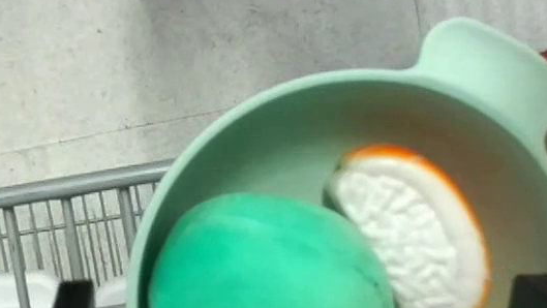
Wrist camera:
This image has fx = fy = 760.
Between the bowl at 335,115 and point 32,47, the one more in the foreground is the bowl at 335,115.
In this image, the depth of the orange slice at 418,238 is roughly 22 centimetres.
From the lens, point 357,272 is about 19 centimetres away.
Point 474,97 appears at a camera distance of 20 centimetres.
In this image, the depth of point 102,113 is roughly 93 centimetres.
The camera sees point 313,248 at a depth of 19 centimetres.
Measured from the camera, point 388,20 is 97 centimetres away.
distance from the orange slice at 418,238 to point 388,20 is roughly 78 centimetres
